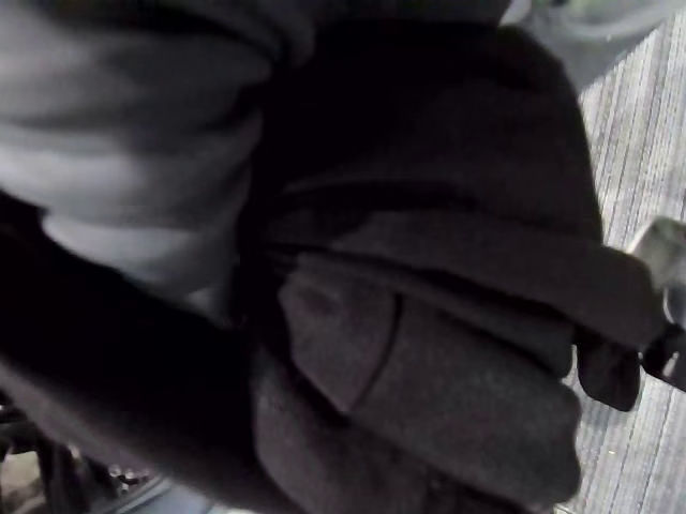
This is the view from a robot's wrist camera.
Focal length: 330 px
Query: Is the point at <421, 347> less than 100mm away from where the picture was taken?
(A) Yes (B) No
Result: A
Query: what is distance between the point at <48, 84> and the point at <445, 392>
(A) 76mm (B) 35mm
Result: A
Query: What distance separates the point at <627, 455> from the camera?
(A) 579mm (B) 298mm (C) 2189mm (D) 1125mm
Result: B
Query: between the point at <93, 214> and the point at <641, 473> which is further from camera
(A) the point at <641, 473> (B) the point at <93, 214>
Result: A
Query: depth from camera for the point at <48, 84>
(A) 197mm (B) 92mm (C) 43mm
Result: C
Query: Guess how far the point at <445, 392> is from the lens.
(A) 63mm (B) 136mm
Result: A
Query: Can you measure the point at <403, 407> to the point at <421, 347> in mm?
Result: 12mm.
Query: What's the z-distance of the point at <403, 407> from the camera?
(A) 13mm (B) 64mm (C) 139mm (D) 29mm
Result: B
